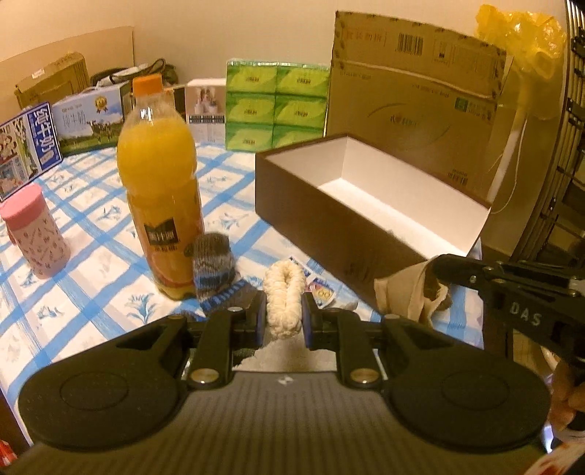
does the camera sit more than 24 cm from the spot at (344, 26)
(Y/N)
Y
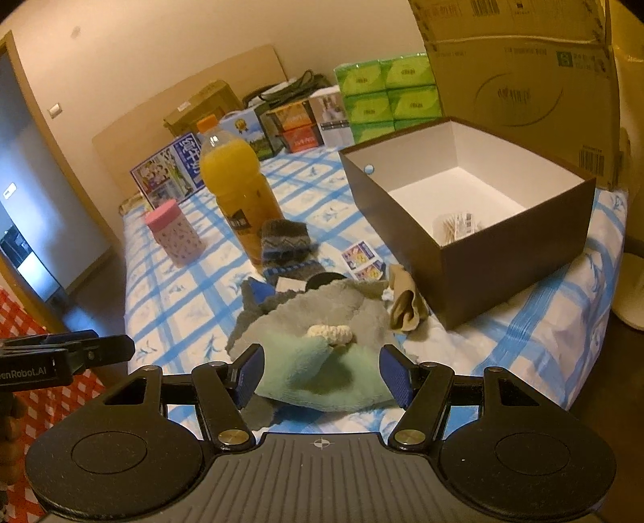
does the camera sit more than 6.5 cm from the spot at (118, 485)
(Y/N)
N
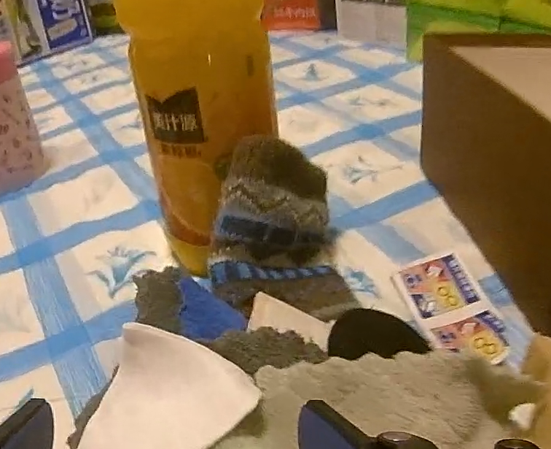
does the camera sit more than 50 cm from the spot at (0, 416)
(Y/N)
N
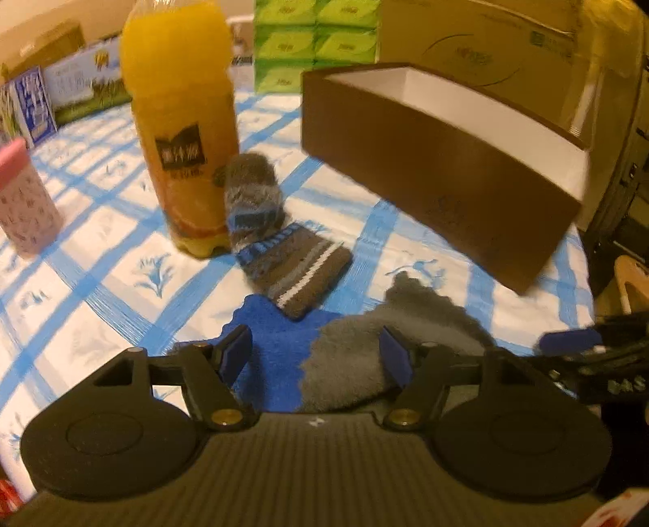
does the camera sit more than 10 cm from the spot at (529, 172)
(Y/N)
Y
